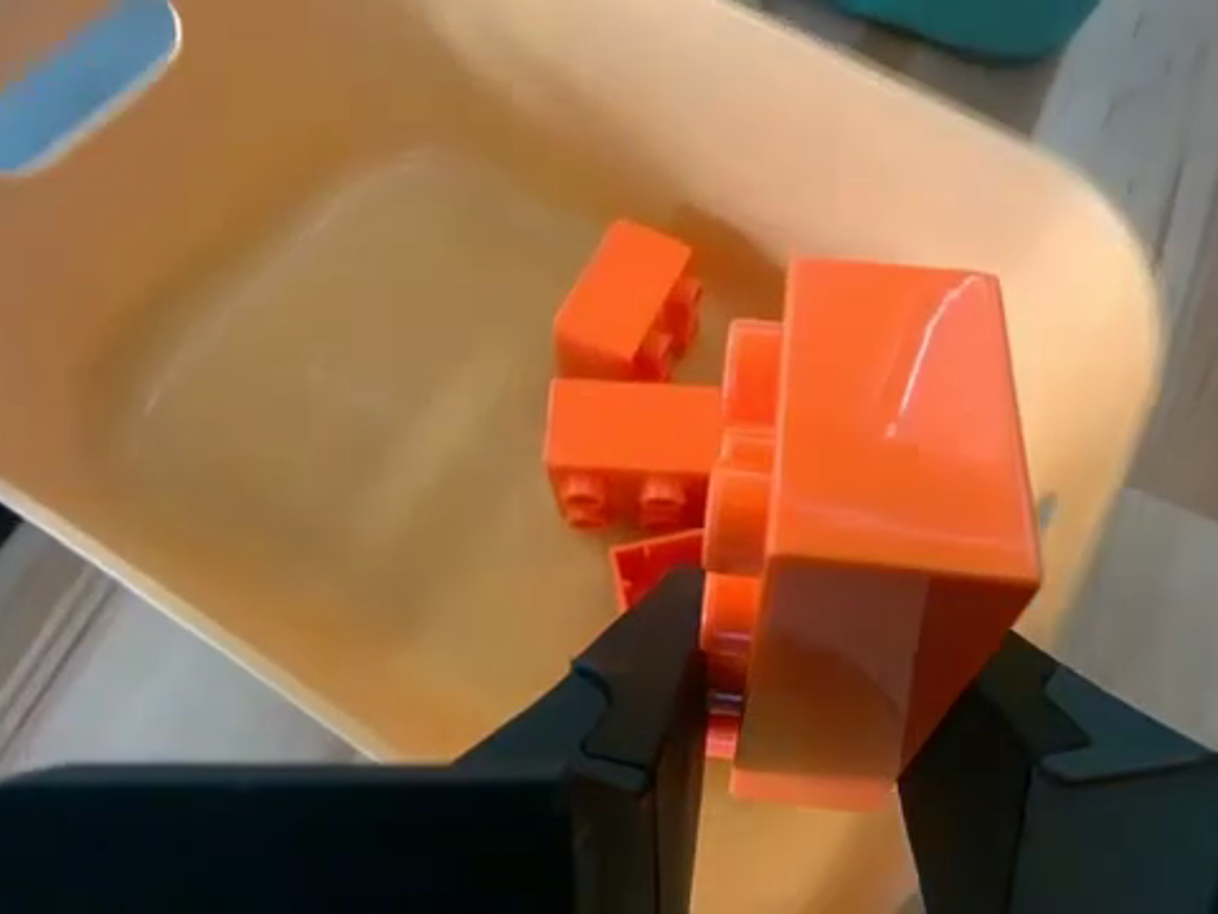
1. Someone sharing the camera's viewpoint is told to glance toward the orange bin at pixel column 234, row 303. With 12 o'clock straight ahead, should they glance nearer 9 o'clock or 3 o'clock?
9 o'clock.
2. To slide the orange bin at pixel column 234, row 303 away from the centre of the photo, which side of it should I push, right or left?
Right.
